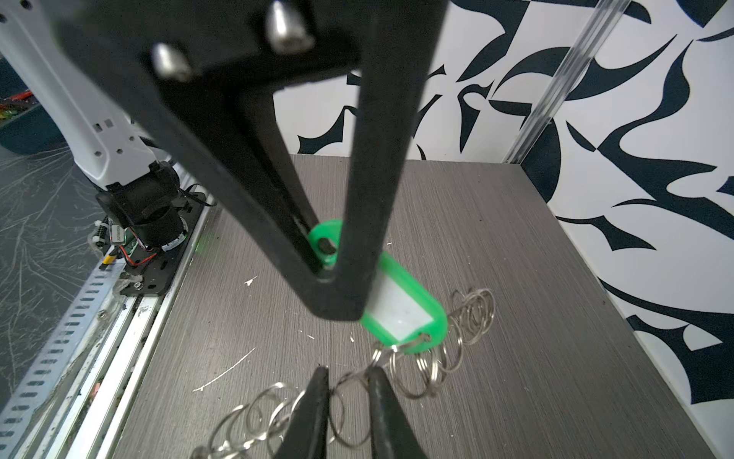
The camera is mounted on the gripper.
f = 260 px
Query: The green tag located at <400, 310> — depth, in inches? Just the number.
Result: 2.9
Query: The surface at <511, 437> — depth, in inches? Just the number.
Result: 12.2
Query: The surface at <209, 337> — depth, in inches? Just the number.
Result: 13.7
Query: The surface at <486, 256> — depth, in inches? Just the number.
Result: 18.6
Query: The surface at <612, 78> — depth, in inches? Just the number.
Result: 19.0
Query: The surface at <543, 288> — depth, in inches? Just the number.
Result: 17.4
